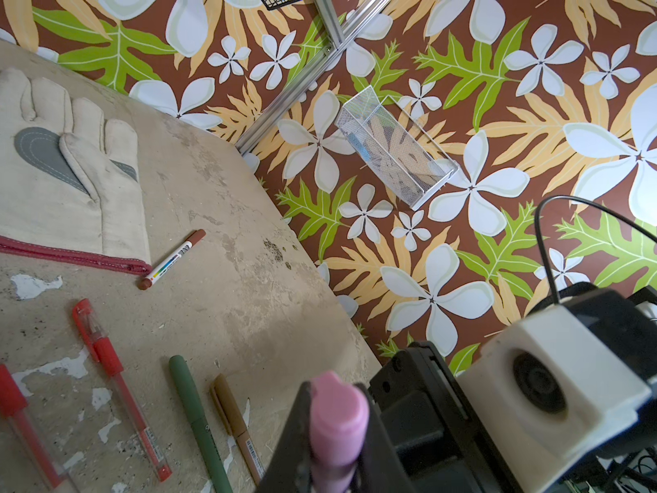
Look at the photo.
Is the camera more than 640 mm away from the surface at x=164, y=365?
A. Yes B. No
B

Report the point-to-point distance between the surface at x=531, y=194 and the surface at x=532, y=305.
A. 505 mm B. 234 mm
B

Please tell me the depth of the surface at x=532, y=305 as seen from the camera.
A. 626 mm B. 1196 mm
A

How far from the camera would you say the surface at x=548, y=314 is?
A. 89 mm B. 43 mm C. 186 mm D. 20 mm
A

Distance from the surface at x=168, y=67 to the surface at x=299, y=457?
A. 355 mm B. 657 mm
B

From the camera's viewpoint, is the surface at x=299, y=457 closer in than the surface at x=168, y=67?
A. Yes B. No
A

